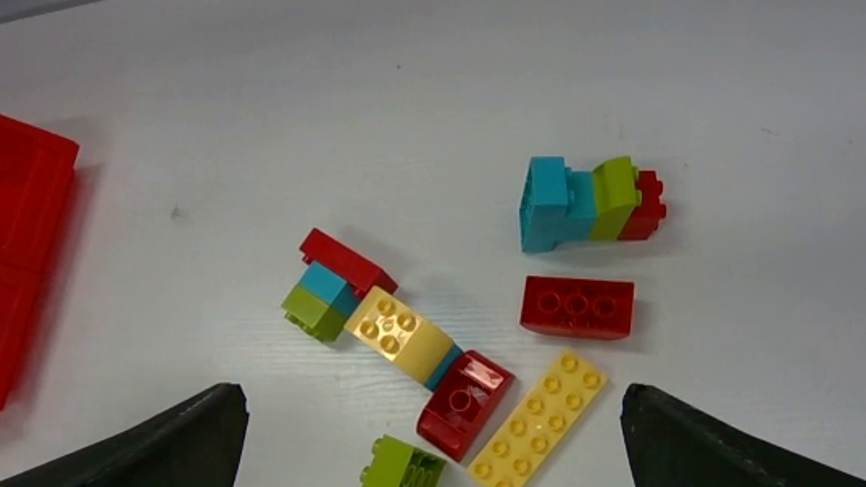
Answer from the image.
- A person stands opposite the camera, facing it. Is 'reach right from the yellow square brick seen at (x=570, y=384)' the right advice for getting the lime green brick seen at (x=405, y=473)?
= yes
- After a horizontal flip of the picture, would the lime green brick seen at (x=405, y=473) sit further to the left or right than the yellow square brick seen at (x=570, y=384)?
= right
